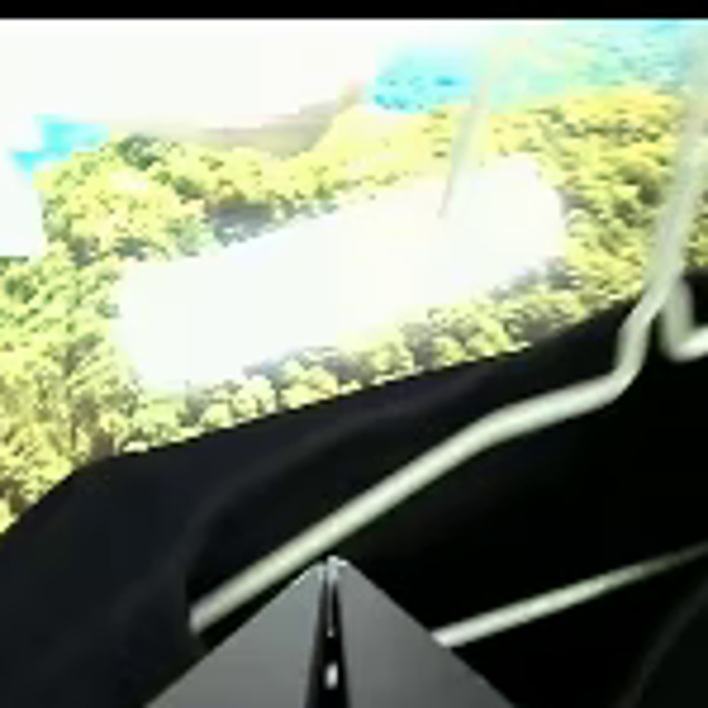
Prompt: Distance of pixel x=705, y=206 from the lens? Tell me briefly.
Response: Pixel x=705, y=206 is at a depth of 0.712 metres.

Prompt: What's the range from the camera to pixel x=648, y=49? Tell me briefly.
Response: The distance from the camera to pixel x=648, y=49 is 0.746 metres.

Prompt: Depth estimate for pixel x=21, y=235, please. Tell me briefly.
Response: Pixel x=21, y=235 is at a depth of 0.646 metres.

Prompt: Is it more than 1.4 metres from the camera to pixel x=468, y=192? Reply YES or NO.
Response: NO

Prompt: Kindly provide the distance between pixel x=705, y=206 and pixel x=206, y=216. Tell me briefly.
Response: In the real scene, pixel x=705, y=206 and pixel x=206, y=216 are separated by 0.302 metres, point to point.

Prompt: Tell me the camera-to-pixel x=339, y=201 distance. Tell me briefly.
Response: Relative to the camera, pixel x=339, y=201 sits at a depth of 0.680 metres.

